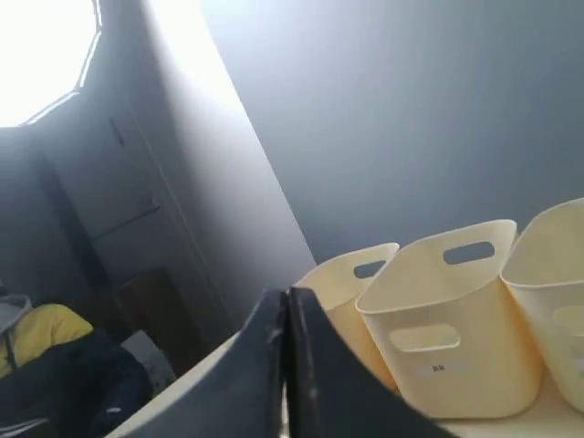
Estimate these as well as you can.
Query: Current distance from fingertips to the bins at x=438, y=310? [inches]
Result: 15.4 inches
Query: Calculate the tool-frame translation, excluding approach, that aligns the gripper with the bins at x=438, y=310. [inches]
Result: right 6.2 inches, then down 7.9 inches
